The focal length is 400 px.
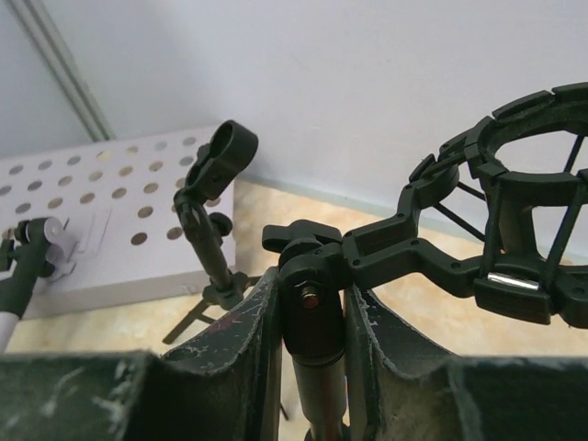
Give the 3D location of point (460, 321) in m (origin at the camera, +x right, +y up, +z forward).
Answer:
(0.169, -0.102, 0.388)

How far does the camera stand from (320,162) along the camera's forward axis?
55.6cm

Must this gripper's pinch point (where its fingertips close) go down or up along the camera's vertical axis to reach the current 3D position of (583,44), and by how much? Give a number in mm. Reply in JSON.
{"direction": "up", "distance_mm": 167}

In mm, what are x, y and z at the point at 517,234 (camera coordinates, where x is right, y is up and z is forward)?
(65, -4, 109)

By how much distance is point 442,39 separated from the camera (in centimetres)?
36.4

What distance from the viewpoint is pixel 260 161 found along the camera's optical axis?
24.36 inches

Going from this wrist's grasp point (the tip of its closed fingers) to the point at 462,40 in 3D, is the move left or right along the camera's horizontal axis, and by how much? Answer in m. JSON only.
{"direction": "right", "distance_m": 0.147}

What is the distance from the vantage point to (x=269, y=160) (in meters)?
0.608

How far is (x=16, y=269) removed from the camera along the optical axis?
41.9 centimetres

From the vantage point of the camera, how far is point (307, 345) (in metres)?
0.121

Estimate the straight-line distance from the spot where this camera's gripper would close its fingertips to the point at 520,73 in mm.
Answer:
322

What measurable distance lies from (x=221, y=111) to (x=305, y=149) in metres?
0.139

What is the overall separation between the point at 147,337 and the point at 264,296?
1.219 feet

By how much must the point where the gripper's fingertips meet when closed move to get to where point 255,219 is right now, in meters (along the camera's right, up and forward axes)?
(-0.059, 0.023, 0.394)

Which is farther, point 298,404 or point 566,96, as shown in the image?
point 298,404

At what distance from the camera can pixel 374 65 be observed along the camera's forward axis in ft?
1.375

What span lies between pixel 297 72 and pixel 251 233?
0.686 feet

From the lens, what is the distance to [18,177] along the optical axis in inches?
23.60

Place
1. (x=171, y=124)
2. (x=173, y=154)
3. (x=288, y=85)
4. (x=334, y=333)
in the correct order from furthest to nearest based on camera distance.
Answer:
(x=171, y=124) → (x=173, y=154) → (x=288, y=85) → (x=334, y=333)

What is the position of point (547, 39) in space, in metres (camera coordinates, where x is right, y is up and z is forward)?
(0.215, 0.154, 0.319)

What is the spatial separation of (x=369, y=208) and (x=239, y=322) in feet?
1.481

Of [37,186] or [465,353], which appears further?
[37,186]

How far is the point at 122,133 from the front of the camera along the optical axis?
766mm

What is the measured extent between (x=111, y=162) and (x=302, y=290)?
0.551 metres

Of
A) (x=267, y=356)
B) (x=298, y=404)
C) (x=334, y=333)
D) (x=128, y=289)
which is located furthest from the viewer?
(x=128, y=289)

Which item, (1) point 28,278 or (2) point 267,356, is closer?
(2) point 267,356

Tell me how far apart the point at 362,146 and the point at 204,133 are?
24.3 centimetres
